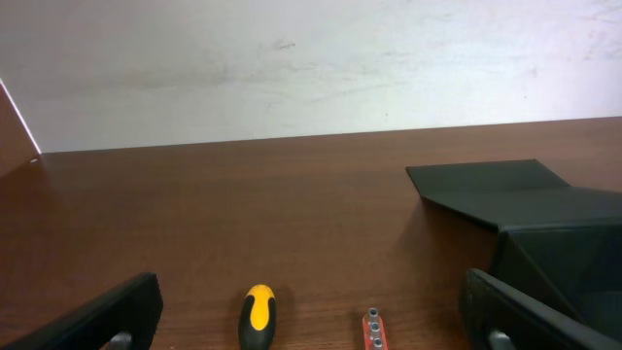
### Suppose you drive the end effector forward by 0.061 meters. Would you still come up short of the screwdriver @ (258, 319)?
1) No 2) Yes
2) Yes

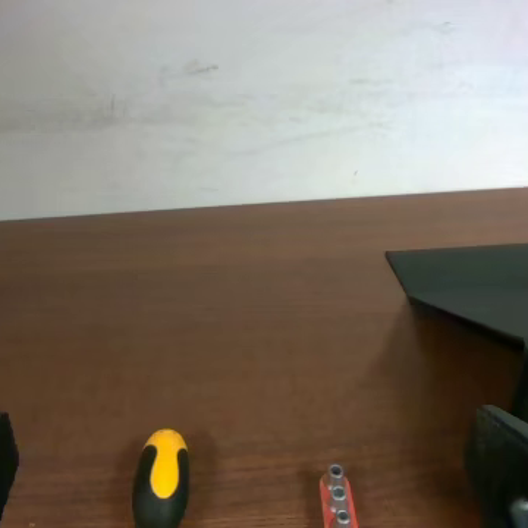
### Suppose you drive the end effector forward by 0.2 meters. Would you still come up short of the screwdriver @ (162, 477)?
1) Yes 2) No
2) No

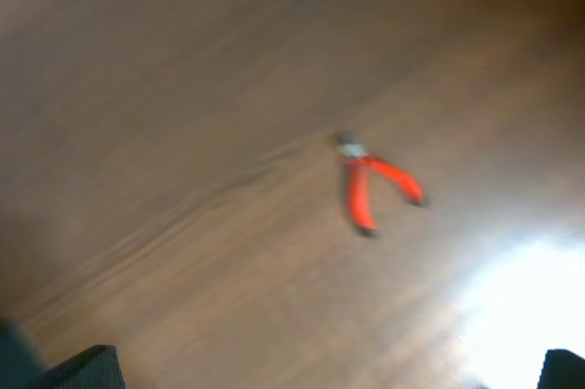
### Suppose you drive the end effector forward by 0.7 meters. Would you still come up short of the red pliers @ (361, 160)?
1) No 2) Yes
1) No

